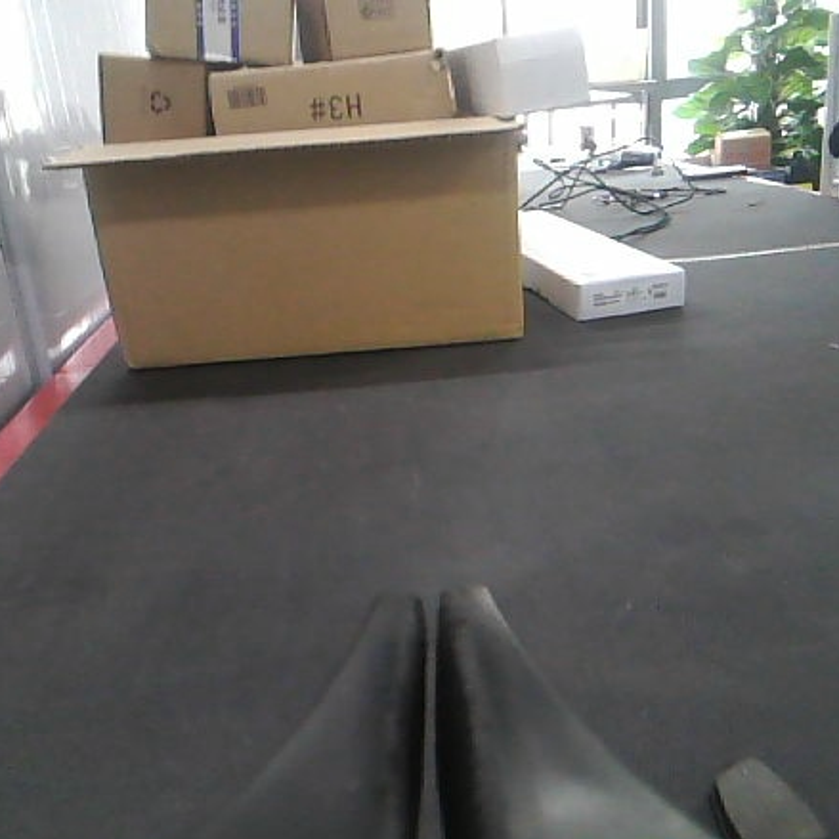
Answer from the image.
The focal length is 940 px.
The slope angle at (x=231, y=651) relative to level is 0 degrees.
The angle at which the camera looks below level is 20 degrees.
